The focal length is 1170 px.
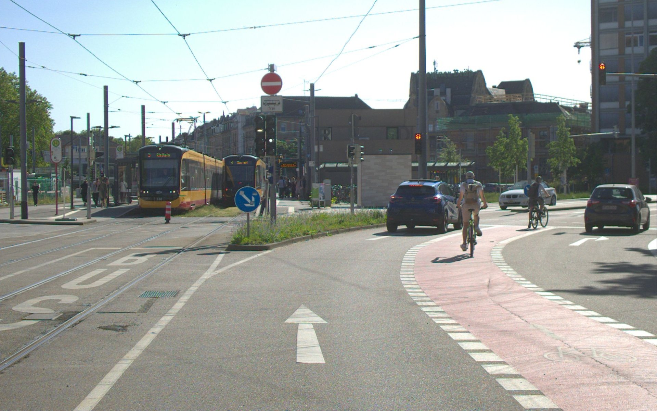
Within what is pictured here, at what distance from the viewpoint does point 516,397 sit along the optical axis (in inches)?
337

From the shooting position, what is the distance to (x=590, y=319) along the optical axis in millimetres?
13704

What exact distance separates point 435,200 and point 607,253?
882 cm

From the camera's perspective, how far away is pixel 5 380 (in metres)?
9.29

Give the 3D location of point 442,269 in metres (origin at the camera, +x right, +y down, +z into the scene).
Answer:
(2.13, 1.24, 21.44)

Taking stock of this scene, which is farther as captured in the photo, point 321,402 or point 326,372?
point 326,372

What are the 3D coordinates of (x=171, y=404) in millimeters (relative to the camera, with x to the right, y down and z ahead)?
(-1077, 1407, 8182)

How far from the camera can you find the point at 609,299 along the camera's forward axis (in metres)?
16.3

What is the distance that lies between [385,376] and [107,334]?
3697 millimetres

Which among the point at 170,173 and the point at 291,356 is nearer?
the point at 291,356

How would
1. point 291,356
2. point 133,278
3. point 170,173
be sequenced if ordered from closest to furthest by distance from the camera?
point 291,356
point 133,278
point 170,173

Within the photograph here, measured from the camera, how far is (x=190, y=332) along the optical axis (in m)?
12.1

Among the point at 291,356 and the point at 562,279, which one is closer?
the point at 291,356

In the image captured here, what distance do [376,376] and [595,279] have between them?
1116 cm

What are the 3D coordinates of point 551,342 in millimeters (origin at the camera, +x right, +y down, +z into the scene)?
(2194, 1362, 11404)

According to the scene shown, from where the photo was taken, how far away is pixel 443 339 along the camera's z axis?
38.2ft

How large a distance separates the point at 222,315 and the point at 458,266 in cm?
936

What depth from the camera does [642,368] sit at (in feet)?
32.6

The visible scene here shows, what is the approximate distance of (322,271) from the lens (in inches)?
823

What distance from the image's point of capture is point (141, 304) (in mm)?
14810

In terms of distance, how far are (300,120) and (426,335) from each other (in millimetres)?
19631

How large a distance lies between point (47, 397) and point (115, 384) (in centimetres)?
64

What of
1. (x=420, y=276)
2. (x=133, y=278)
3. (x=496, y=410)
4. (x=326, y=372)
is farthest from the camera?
(x=420, y=276)
